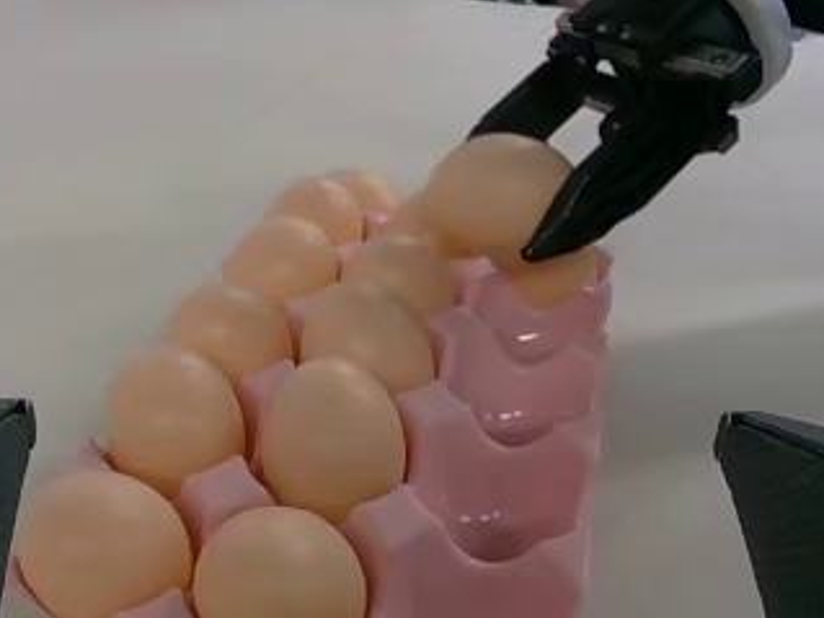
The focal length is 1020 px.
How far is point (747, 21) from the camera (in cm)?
30.9
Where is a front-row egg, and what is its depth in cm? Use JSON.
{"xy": [102, 544], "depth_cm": 23.3}
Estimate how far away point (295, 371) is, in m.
0.27
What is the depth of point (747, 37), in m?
0.31
